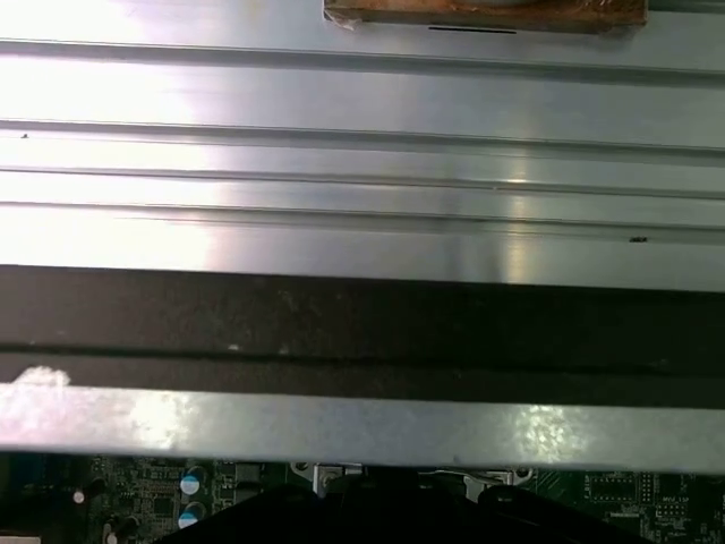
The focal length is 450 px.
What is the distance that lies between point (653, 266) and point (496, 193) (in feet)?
0.29

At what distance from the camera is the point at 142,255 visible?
0.22 metres

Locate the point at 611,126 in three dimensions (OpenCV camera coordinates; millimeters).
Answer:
(129, -77, 228)

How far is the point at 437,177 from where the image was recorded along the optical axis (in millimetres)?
228

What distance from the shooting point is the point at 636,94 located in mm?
228

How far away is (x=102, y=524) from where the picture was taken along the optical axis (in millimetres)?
187

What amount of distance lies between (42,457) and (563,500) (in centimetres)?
21.9

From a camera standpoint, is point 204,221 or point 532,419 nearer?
point 532,419

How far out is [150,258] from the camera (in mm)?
223

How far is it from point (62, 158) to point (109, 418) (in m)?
0.23

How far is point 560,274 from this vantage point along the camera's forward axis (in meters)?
0.23

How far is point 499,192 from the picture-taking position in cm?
23.0

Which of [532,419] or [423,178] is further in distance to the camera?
[423,178]

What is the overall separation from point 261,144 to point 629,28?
19.7cm

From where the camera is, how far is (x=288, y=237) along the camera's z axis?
8.91 inches

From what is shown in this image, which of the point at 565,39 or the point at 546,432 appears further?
the point at 565,39

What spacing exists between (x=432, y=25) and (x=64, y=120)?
19.0 cm

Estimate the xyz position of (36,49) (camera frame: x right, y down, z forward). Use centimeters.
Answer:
(-16.1, -11.3, 22.2)

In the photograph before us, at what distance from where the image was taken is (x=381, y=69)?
0.737 ft

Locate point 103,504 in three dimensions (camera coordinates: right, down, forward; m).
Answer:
(-0.108, 0.096, 0.188)

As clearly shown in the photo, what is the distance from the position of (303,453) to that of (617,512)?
0.673 feet
